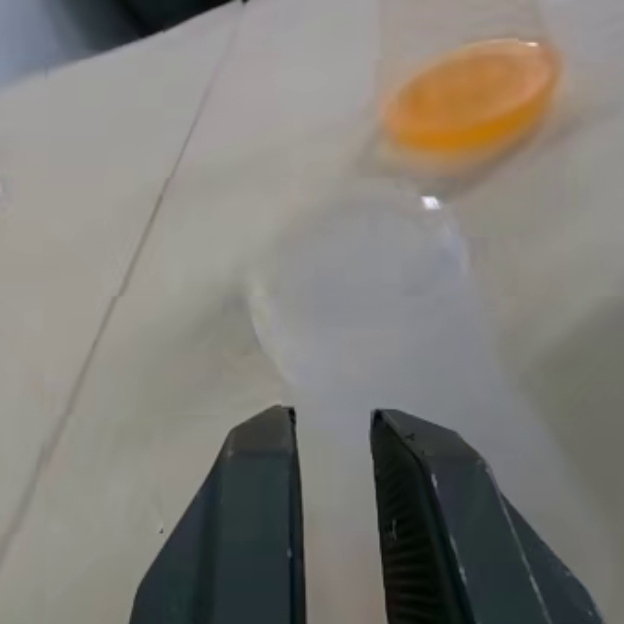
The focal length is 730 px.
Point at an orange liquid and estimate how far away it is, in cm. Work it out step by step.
Pixel: (486, 93)
Endpoints: (384, 123), (558, 71)
Size in pixels = √((558 - 384)² + (123 - 71)²) = 182 px
Physical size ≈ 9.6 cm
Distance from the camera = focal length · physical size / size in pixels = 730 · 9.6 / 182 = 38.5 cm
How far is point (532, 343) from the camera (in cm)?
28.0
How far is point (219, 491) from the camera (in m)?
0.07
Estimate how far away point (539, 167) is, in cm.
36.5
